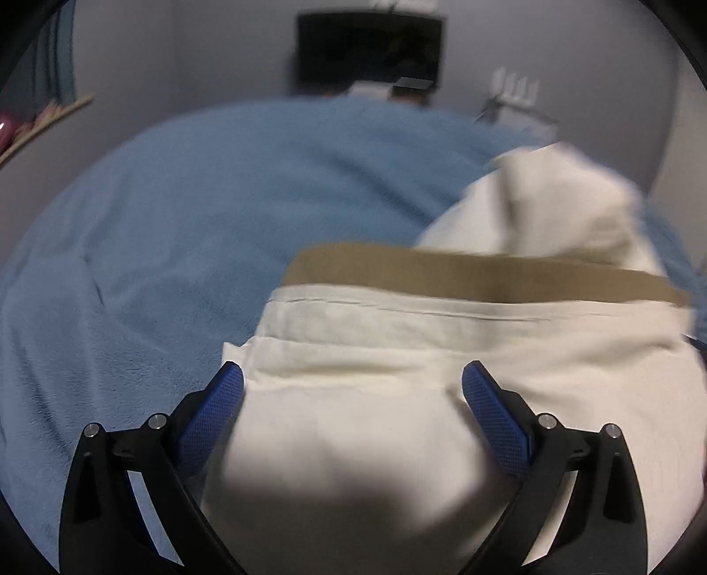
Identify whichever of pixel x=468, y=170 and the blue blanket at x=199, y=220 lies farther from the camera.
Pixel x=468, y=170.
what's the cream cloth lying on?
A blue cloth surface
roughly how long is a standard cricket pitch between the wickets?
About 20 metres (22 yards)
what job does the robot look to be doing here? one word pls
Folding
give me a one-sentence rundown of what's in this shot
A gripper with two blue-padded fingers is over a cream piece of cloth with a tan strip, lying on a blue cloth surface, with a dark screen-like object blurred in the background.
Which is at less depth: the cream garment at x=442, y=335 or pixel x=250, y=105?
The cream garment at x=442, y=335.
